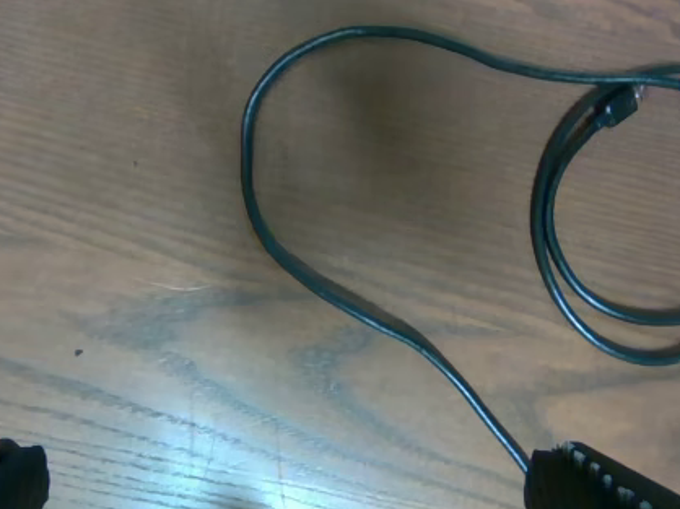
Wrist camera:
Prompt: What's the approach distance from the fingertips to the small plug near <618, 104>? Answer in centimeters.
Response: 23.5 cm or so.

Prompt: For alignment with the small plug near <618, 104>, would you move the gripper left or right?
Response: Right, as far as I can tell.

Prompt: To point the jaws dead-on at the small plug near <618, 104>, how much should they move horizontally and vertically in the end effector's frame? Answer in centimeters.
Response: The gripper should go 18.2 cm to the right and 3.5 cm up.

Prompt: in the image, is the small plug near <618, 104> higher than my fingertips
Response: Yes.

